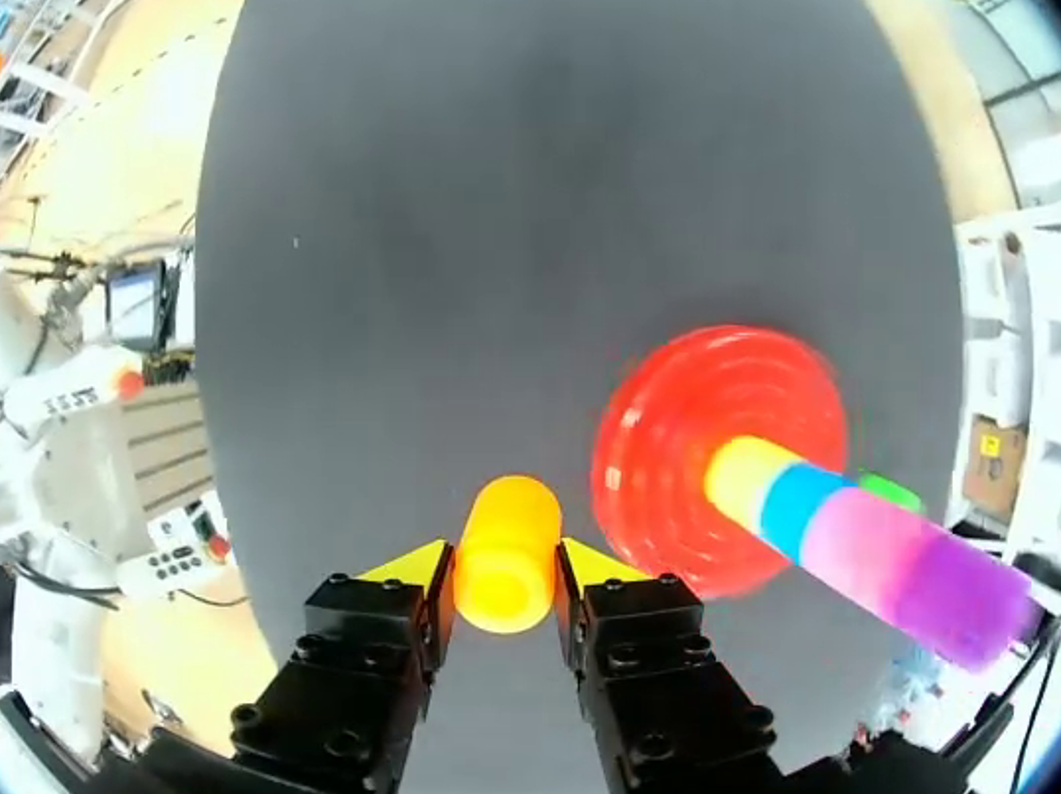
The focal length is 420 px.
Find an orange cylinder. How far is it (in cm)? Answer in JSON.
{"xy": [505, 556], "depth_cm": 10.6}
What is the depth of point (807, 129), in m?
0.20
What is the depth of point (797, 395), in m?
0.20
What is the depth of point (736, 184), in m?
0.21
